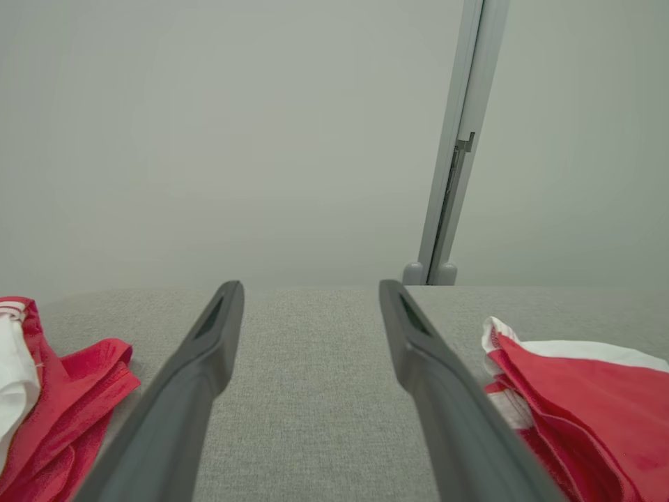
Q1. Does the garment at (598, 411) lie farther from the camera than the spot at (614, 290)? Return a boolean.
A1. false

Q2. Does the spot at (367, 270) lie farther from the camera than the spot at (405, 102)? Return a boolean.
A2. true

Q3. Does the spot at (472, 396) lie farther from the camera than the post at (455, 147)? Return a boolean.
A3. false

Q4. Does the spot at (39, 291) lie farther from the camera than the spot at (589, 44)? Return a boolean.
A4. true

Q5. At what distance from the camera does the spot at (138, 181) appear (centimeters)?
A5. 61.9

